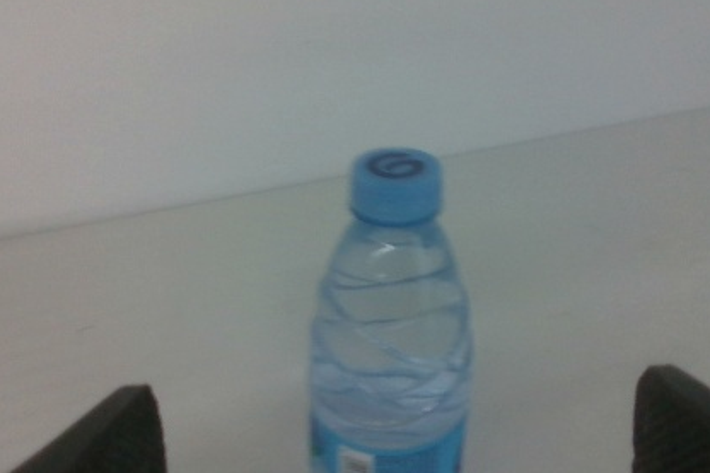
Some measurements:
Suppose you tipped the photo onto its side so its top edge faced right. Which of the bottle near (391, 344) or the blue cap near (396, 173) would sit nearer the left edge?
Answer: the bottle
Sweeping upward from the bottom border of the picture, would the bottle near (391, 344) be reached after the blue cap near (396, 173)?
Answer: no
